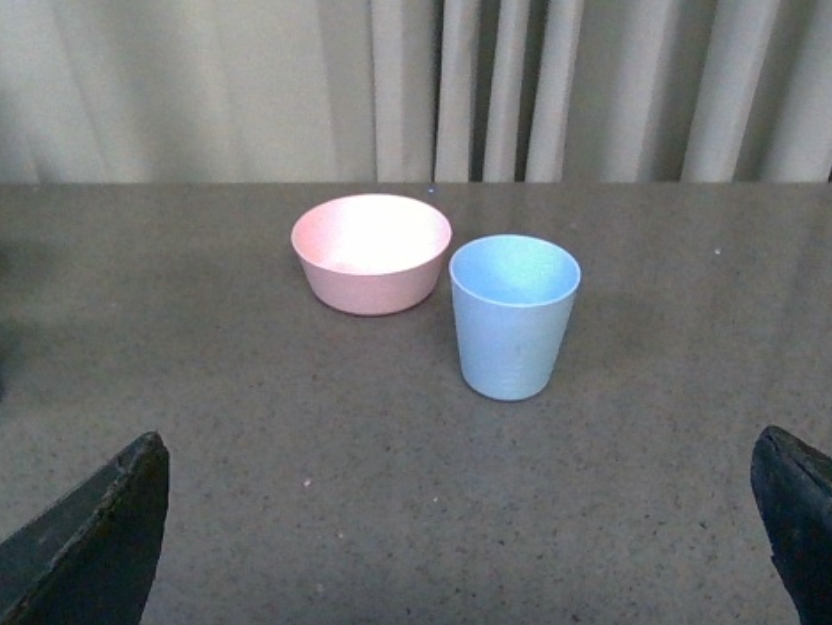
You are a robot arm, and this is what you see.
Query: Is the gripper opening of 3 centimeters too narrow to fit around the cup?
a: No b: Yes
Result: b: Yes
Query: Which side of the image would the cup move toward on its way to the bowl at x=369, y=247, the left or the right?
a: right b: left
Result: b: left
